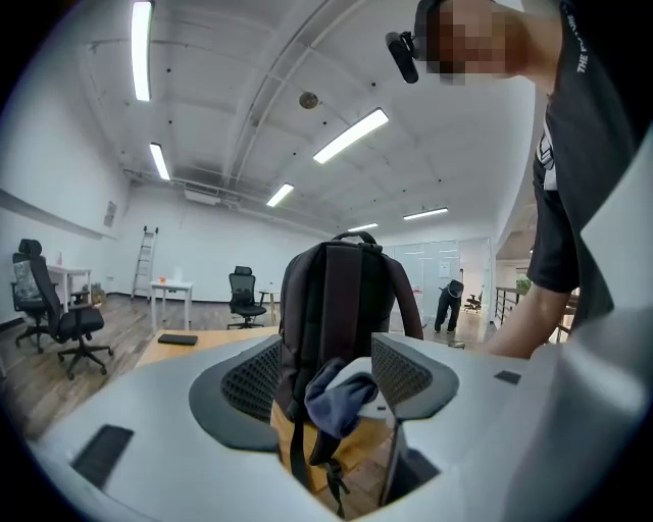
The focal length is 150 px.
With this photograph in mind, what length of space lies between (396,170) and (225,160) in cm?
403.2

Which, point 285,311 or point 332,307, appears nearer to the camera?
point 332,307

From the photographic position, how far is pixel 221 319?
9.134 ft

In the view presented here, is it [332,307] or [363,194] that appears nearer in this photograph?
[332,307]

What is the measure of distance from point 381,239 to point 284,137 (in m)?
4.805

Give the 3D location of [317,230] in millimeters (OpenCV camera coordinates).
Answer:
(-375, -1140, 5787)

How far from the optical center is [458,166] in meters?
2.645

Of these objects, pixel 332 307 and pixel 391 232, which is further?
pixel 391 232

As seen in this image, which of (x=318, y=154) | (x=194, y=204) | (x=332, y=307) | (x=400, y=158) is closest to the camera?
(x=332, y=307)

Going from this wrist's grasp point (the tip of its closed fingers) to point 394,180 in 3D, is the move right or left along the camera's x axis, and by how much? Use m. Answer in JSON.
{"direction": "right", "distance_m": 1.814}

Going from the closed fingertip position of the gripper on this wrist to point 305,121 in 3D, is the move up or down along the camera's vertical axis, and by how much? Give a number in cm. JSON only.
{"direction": "up", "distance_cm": 251.2}

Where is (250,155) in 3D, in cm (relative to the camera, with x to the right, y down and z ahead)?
(-176.4, -241.7, 291.8)

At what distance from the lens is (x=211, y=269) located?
12.305 ft

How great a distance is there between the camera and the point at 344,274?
261 mm

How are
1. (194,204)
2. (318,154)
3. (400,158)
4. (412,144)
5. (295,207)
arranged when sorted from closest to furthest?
(318,154) < (412,144) < (400,158) < (194,204) < (295,207)

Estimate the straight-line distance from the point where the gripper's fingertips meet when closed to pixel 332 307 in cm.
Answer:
14.4

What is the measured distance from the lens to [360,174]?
370.2 centimetres

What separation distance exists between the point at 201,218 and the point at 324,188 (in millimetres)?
3740

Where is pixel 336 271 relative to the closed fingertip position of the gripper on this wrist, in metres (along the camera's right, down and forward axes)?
(0.006, -0.035, 0.150)

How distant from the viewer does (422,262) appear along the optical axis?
4.659 meters

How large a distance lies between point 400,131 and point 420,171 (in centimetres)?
141.1

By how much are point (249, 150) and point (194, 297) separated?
3.912 metres

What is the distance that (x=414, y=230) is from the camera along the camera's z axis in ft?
16.530

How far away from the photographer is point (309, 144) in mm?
2730

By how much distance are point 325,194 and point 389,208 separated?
2330mm

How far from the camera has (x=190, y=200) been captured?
337.3 centimetres

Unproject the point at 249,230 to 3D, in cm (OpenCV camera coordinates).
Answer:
(-245.0, -94.2, 450.1)
